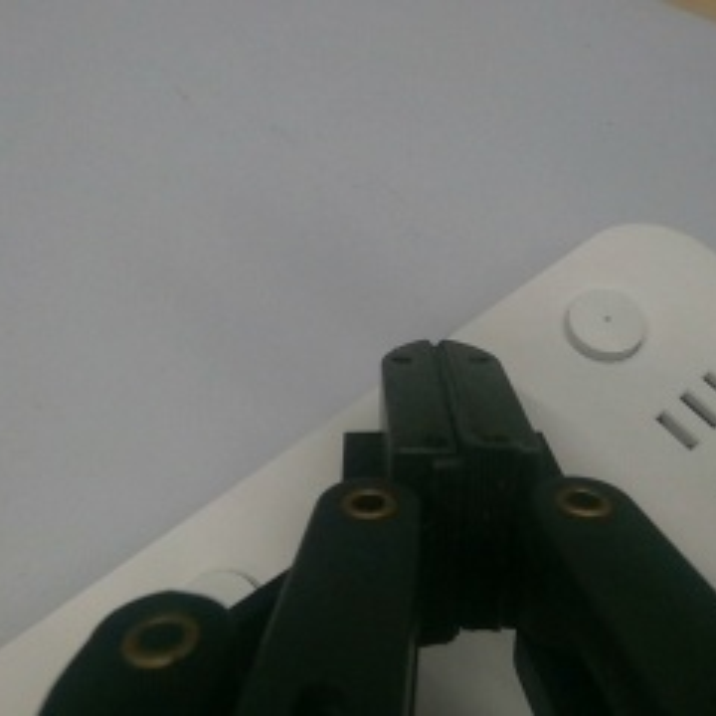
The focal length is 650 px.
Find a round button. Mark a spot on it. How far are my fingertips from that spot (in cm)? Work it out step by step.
Where the fingertips would meet: pixel (413, 407), depth ≈ 11.2 cm
Round button: pixel (604, 326), depth ≈ 11.7 cm
Forward = object depth - fingertip depth = 11.7 - 11.2 = 0.5 cm
Right of the fingertips ≈ 3.5 cm
Down from the fingertips ≈ -1.4 cm
Straight-line distance = sqrt(forward^2 + right^2 + down^2) = sqrt(0.5^2 + 3.5^2 + (-1.4)^2) = 3.8 cm
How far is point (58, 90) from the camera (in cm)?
19.8
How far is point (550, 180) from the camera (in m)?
0.18
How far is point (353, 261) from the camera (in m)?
0.16
